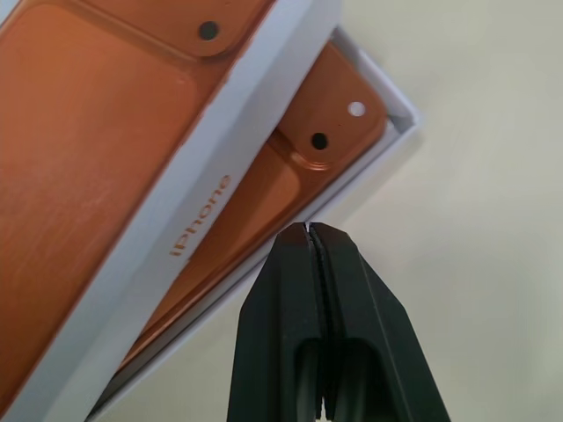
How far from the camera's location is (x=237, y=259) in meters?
0.129

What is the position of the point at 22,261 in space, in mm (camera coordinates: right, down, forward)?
(-63, 13, 84)

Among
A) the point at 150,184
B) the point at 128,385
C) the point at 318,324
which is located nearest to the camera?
the point at 318,324

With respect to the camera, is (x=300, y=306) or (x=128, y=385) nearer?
(x=300, y=306)

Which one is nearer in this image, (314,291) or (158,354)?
(314,291)

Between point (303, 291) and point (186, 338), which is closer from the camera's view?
point (303, 291)

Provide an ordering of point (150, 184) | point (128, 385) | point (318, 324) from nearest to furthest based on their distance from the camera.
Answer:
1. point (318, 324)
2. point (150, 184)
3. point (128, 385)

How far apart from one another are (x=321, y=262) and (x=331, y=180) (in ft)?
0.221

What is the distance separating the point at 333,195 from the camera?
139 mm

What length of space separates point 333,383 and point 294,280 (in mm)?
20

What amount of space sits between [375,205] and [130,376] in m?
0.114

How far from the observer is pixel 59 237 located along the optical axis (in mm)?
87

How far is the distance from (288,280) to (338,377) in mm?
19

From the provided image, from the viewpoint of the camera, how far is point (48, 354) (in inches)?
3.08

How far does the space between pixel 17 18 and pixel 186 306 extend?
0.104 m

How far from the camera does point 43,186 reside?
91 millimetres

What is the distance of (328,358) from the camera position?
62 mm

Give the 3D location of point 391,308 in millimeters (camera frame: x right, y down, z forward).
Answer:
(21, 18, 65)

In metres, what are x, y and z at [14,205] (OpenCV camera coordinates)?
(-0.067, -0.001, 0.088)

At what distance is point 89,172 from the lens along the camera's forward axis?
91mm

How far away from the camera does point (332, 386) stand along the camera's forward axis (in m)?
0.064

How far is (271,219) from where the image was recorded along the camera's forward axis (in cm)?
13.1
